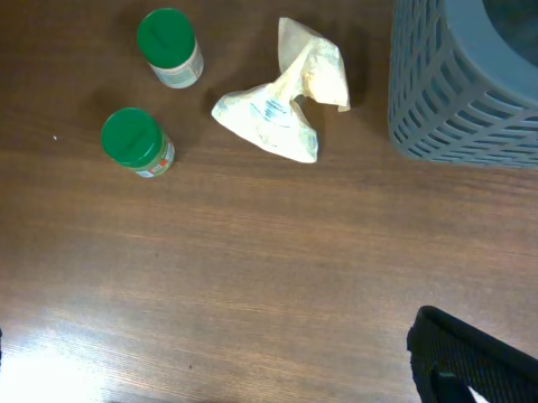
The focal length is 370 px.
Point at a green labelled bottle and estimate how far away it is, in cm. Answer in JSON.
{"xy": [137, 143], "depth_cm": 41.1}
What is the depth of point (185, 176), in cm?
48.5
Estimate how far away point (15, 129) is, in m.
0.531
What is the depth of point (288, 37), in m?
0.441
